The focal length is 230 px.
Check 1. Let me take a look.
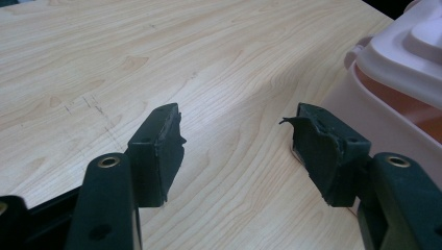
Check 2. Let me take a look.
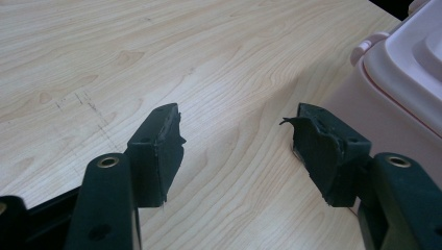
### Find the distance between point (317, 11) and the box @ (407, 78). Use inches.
14.9 inches.

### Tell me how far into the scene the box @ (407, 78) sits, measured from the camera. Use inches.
5.7 inches.

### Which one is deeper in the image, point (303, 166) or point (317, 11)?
Point (317, 11).

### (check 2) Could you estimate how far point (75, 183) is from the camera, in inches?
8.0 inches.

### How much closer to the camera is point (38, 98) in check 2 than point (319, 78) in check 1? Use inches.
5.0 inches.

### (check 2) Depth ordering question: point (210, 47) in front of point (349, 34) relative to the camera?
Yes.

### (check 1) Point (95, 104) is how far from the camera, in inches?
10.2 inches.

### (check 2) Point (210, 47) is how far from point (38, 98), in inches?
8.6 inches.

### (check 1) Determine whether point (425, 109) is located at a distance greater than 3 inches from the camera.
Yes.

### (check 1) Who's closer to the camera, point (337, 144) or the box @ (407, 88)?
Point (337, 144).

